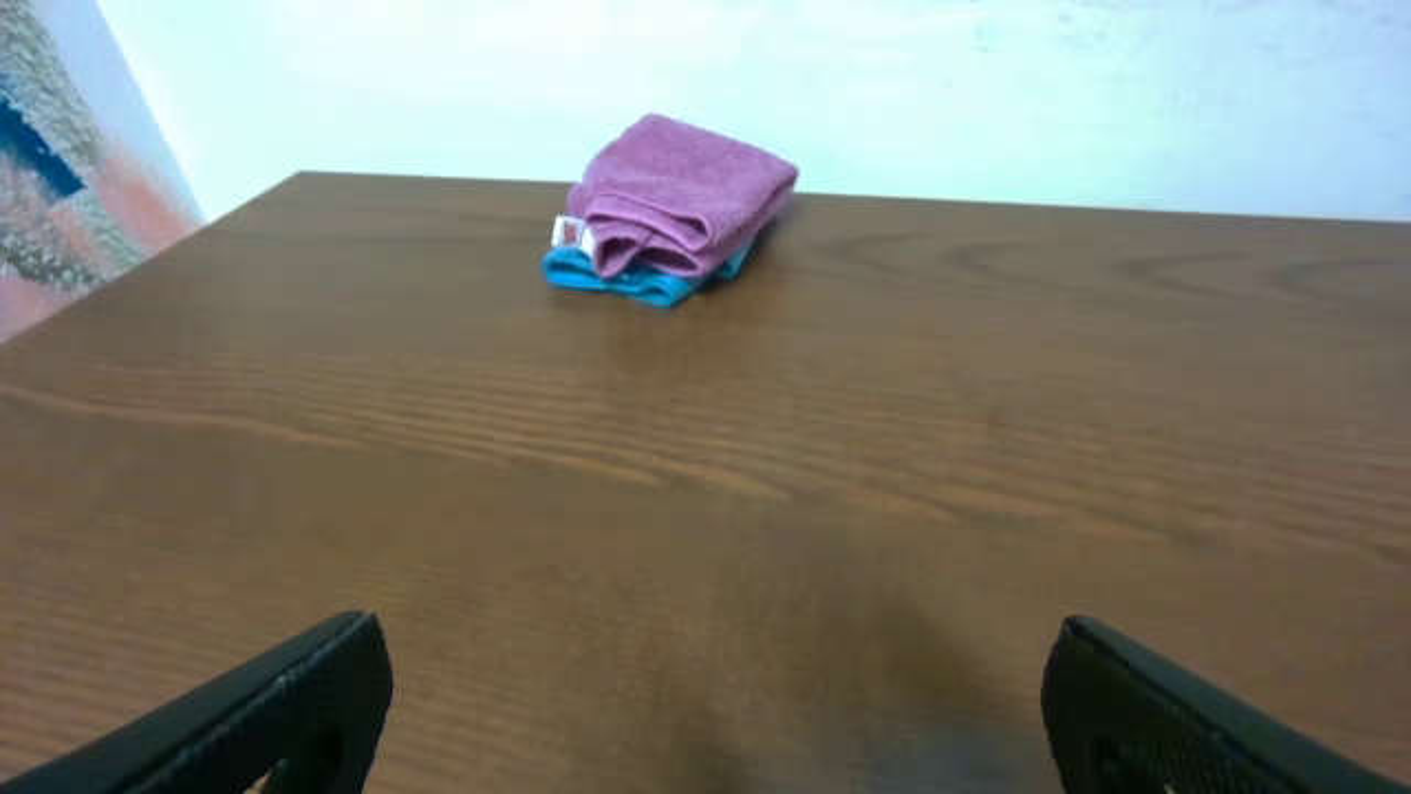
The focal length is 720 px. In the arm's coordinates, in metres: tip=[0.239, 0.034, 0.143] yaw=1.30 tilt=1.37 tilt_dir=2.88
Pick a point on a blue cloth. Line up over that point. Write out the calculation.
Blue cloth: at (649, 285)
Spot straight below the gripper: below the image
Offset right in the image: about -0.044 m
Offset up in the image: about 0.356 m
Image right, in the arm's axes = (cos(yaw), sin(yaw)) = (cos(1.30), sin(1.30)) = (0.267, 0.964)
Image up, in the arm's axes = (-sin(yaw), cos(yaw)) = (-0.964, 0.267)
Move = offset right * image right + offset up * image up = -0.044 * (0.267, 0.964) + 0.356 * (-0.964, 0.267) = (-0.355, 0.053) m
Target = tip + move = (0.239, 0.034) + (-0.355, 0.053) = (-0.116, 0.087) m
Length of the move = sqrt((-0.355)^2 + 0.053^2) = 0.359 m
Lined up before moving (within 0.02 m)? 0.359 >= 0.02, so no
